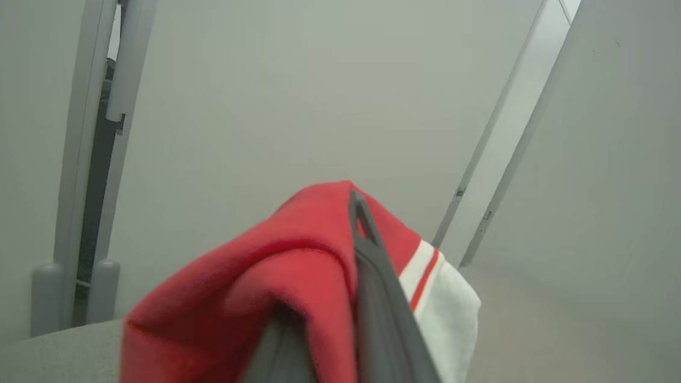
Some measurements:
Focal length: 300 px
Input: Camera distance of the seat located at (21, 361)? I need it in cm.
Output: I'd say 23.5 centimeters.
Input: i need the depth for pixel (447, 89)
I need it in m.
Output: About 0.870 meters from the camera.
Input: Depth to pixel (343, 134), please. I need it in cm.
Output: It's roughly 70.9 centimeters from the lens.
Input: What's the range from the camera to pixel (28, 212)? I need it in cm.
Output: It's roughly 40.8 centimeters from the lens.
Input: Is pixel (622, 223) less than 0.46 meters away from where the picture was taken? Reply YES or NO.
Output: NO.
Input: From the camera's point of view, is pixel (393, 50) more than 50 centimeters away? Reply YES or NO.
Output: YES.
